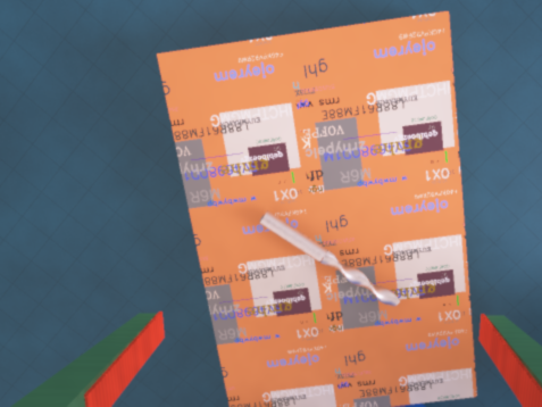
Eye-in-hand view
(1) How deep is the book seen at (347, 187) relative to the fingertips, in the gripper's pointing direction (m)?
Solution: Approx. 0.094 metres.
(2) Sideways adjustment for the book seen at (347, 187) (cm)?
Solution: 1.2 centimetres right or so.
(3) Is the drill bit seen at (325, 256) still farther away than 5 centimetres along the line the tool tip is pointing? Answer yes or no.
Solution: Yes
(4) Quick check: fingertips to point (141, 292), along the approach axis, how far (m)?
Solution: 0.118 metres ahead.
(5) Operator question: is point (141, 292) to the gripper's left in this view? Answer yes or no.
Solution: Yes
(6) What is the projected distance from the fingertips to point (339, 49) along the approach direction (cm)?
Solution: Point (339, 49): 9.4 centimetres.
